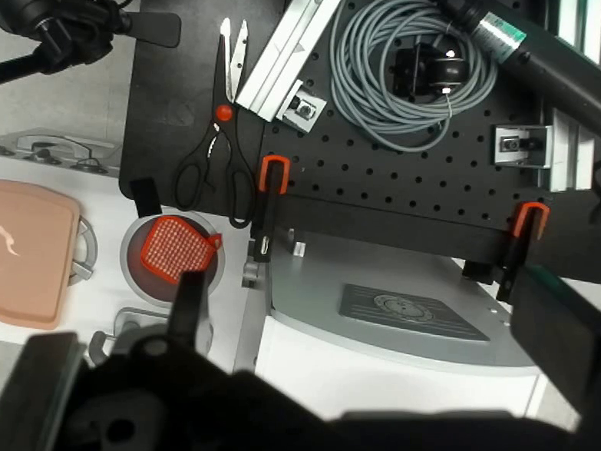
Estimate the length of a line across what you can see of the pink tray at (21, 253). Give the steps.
Real size ≈ 22.8 cm
Edges: (11, 324), (32, 185)
Size in pixels = √((32 - 11)² + (324 - 185)²) = 141 px
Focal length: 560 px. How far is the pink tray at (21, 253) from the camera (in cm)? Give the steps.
Distance = focal length × real size / size in pixels = 560 × 22.8 / 141 = 90.6 cm
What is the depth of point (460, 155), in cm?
56.9
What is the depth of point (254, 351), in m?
0.549
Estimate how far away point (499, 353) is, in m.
0.476
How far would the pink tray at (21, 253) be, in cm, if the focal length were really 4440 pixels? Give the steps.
Distance = focal length × real size / size in pixels = 4440 × 22.8 / 141 = 718.0 cm
